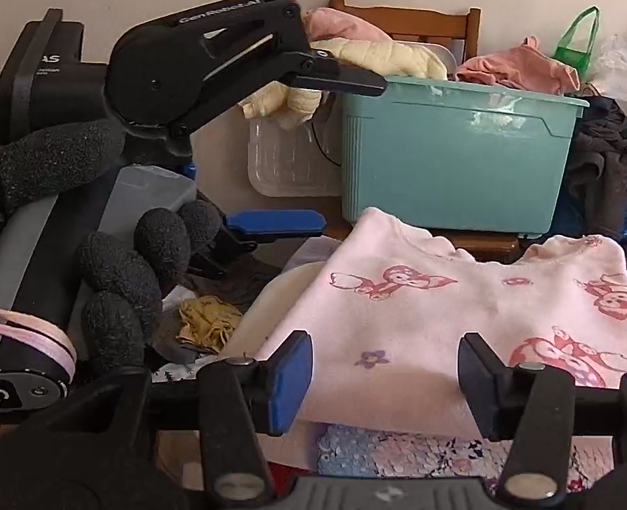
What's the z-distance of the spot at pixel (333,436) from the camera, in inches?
6.9 in from the camera.
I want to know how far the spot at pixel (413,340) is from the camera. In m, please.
0.172 m.
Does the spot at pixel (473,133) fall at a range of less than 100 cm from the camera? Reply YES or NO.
YES
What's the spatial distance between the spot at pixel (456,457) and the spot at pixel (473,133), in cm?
~78.3 cm
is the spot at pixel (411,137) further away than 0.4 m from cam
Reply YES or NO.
YES
